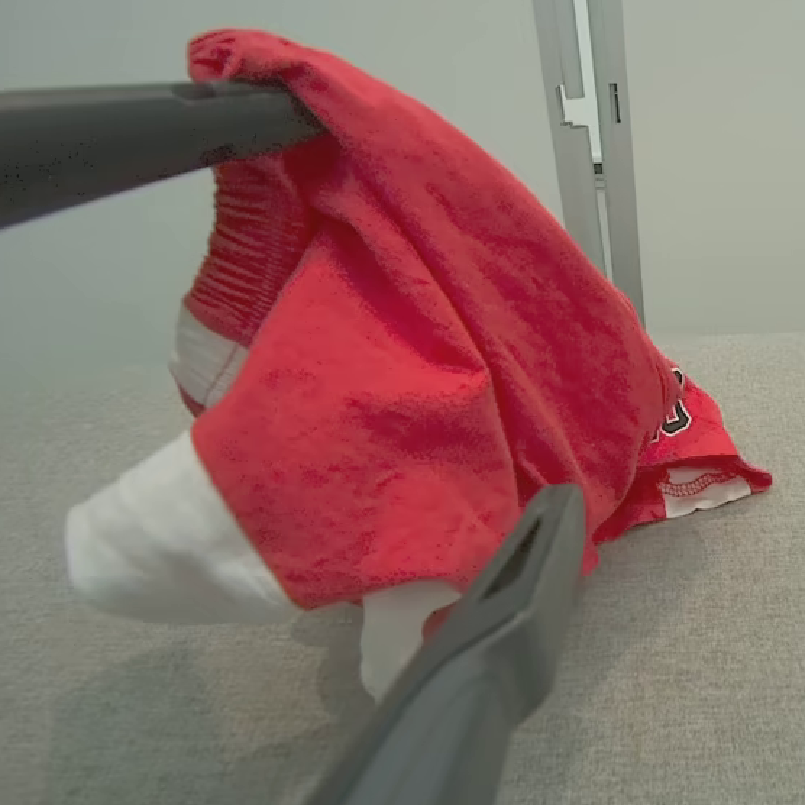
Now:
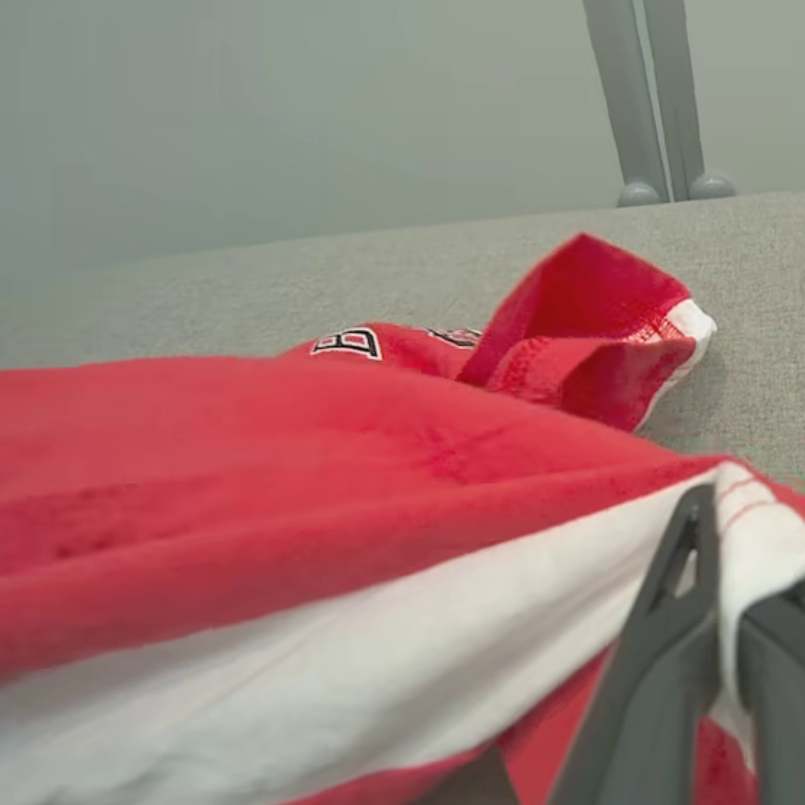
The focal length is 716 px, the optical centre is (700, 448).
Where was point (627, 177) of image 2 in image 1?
hidden
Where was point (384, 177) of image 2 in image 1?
hidden
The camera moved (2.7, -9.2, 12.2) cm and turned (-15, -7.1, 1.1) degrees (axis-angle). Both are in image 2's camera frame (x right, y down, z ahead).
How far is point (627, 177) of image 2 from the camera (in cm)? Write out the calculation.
In image 1: hidden, so can't triangulate
Depth by eye ≈ 64.3 cm
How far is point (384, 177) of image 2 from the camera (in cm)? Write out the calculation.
In image 1: hidden, so can't triangulate
Depth by eye ≈ 64.7 cm
